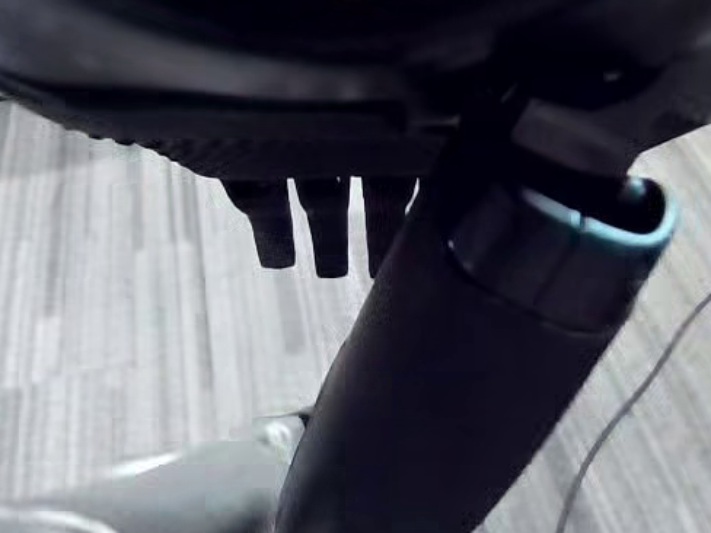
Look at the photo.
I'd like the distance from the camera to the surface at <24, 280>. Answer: 0.827 m
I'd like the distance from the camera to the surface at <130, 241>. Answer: 0.825 m
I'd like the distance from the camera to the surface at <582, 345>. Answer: 0.064 m
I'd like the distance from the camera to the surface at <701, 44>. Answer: 0.049 m
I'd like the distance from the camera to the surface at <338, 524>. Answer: 0.100 m
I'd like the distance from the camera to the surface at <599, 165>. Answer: 0.057 m
